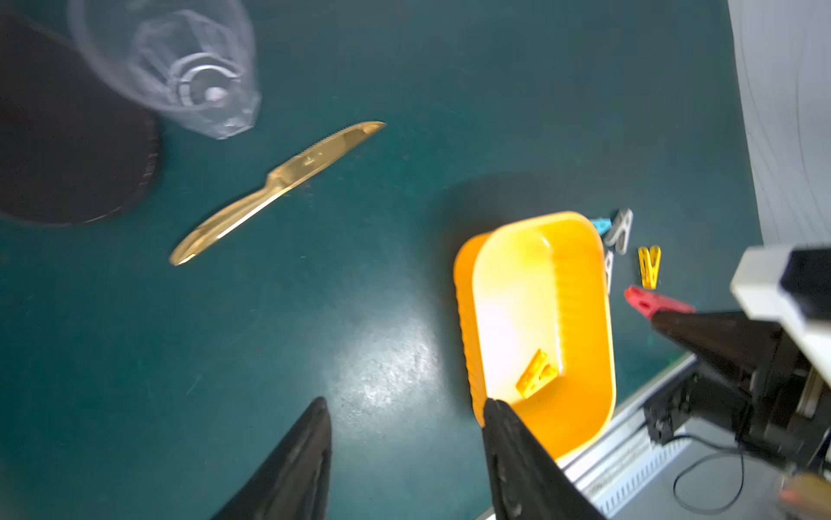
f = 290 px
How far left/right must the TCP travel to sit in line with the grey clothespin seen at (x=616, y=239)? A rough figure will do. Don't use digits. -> Two hundred eighty-one millimetres right
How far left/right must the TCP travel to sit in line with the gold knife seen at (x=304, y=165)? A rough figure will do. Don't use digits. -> One hundred one millimetres left
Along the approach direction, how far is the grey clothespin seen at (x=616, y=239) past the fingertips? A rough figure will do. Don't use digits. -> Three hundred four millimetres
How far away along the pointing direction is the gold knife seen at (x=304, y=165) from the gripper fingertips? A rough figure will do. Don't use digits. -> Two hundred fifteen millimetres
